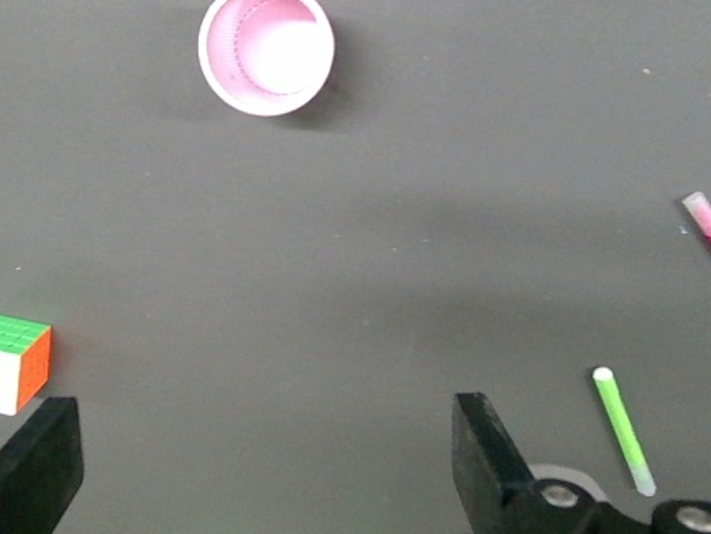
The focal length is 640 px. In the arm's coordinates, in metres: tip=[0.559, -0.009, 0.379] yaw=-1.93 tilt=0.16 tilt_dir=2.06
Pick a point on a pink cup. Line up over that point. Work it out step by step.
Pink cup: at (265, 45)
Going straight down, the gripper lands at: (343, 177)
Gap right in the image ≈ -0.061 m
Gap up in the image ≈ 0.109 m
Image right, in the arm's axes = (cos(yaw), sin(yaw)) = (cos(-1.93), sin(-1.93)) = (-0.352, -0.936)
Image up, in the arm's axes = (-sin(yaw), cos(yaw)) = (0.936, -0.352)
Move = gap right × image right + gap up × image up = -0.061 × (-0.352, -0.936) + 0.109 × (0.936, -0.352) = (0.123, 0.019) m
Target = tip + move = (0.559, -0.009) + (0.123, 0.019) = (0.682, 0.010) m
Distance to move = √(0.123² + 0.019²) = 0.124 m
Lined up to begin with (within 0.02 m)? 0.124 ≥ 0.02, so no
